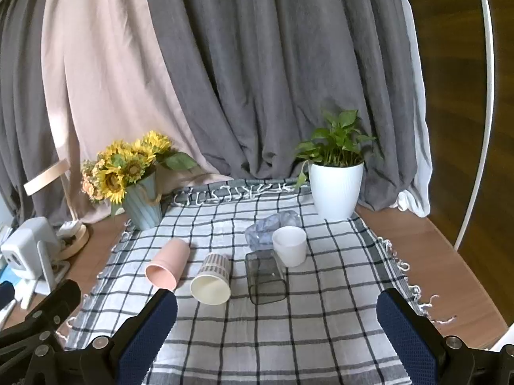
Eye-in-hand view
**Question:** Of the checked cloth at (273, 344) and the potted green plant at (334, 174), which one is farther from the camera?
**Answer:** The potted green plant

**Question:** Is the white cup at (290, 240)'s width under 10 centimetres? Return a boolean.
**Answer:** True

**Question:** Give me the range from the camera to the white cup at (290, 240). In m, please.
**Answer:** About 0.481 metres

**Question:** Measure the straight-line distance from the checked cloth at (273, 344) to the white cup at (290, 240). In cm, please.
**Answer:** About 20.6 centimetres

